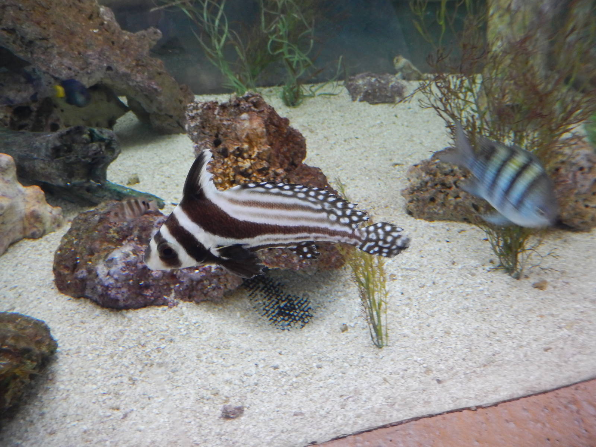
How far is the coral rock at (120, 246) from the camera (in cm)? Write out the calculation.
Opposite edges: (60, 240), (240, 284)
True size ≈ 24.1 cm
Size in pixels = √((240 − 60)² + (284 − 240)²) = 185 px
Focal length ≈ 430 px
Depth = focal length × true size ÷ size in pixels = 430 × 24.1 ÷ 185 = 56.0 cm
